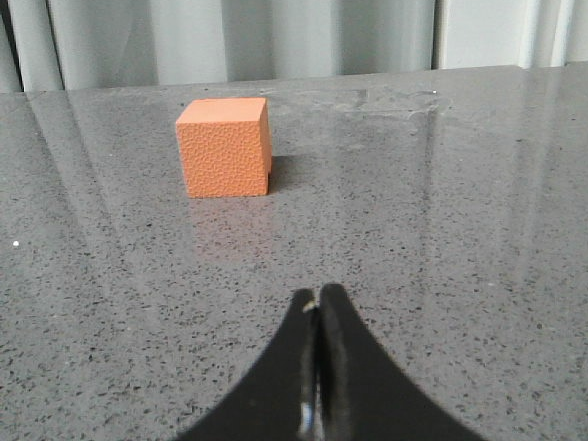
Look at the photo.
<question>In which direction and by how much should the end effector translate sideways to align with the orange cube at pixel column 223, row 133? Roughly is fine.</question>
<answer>Should be 7 centimetres to the left.</answer>
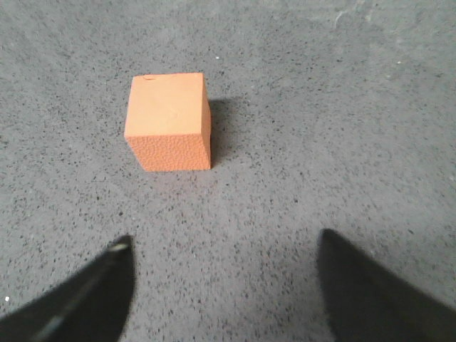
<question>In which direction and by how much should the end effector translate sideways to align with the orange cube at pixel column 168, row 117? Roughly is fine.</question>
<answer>Should be 5 centimetres to the left.</answer>
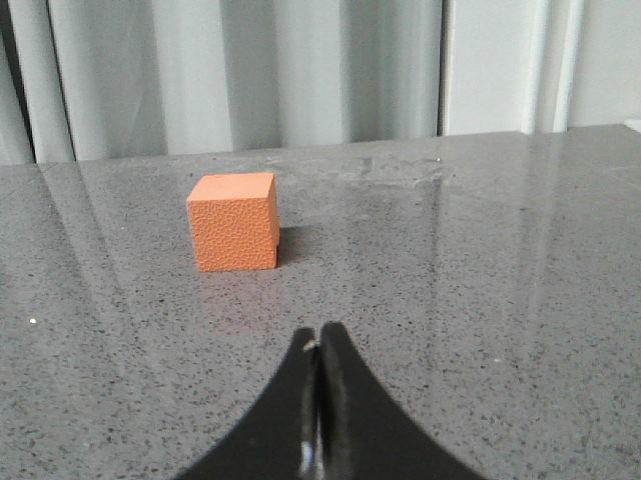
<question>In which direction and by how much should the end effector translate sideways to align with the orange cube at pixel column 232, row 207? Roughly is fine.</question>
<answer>Should be 7 centimetres to the left.</answer>
